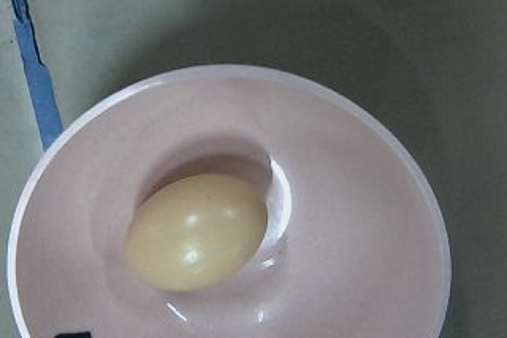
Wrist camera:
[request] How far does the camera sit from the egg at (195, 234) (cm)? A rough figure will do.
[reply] 28
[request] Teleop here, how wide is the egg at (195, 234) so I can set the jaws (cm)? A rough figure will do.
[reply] 5
